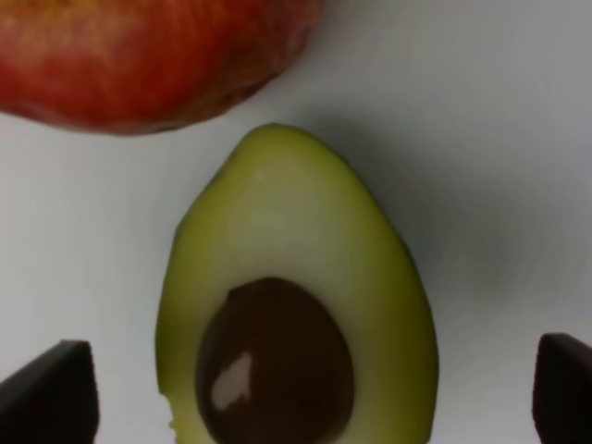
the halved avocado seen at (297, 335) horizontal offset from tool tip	left by 4mm
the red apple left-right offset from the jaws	left by 29mm
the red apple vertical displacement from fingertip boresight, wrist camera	up by 65mm
